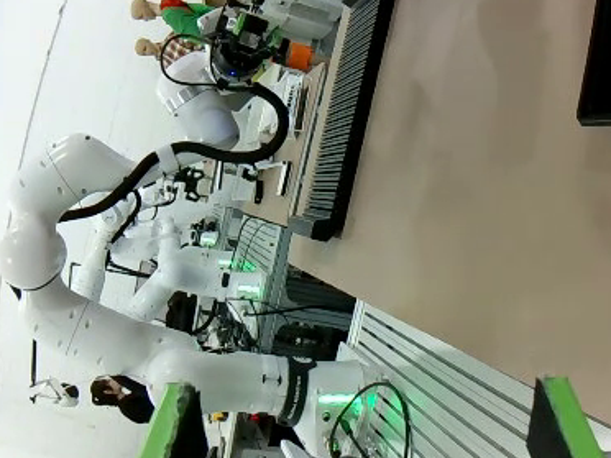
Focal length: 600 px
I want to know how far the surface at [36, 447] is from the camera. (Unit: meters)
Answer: 4.29 meters
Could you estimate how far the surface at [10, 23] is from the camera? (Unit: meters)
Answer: 4.63 meters
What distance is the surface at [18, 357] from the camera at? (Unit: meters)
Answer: 5.08 meters
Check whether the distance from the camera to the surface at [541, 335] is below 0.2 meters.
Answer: No
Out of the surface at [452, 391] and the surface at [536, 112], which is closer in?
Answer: The surface at [536, 112]
